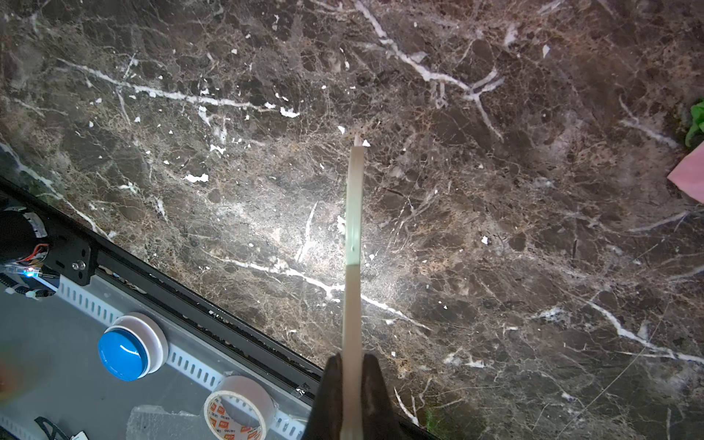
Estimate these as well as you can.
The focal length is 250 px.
[request] What's the depth to the point at (600, 58)? (Unit: inches)
[reply] 7.9 inches.
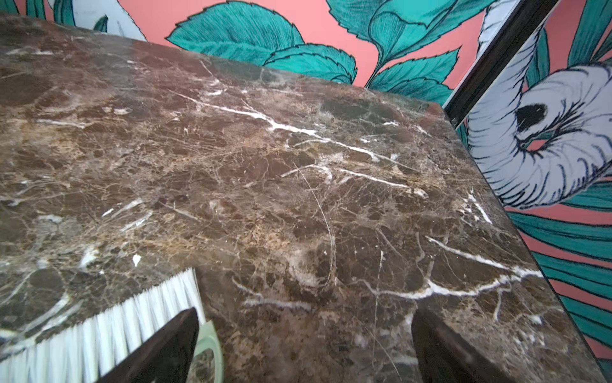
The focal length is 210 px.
[request] What's the depth to the point at (165, 19)? (Unit: inches)
[reply] 14.0 inches.
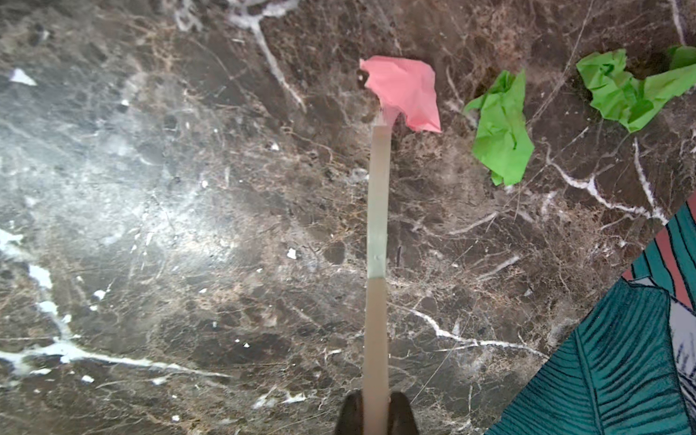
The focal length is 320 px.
[request] What's the depth to the point at (488, 152)? (Unit: inches)
[reply] 8.1 inches.
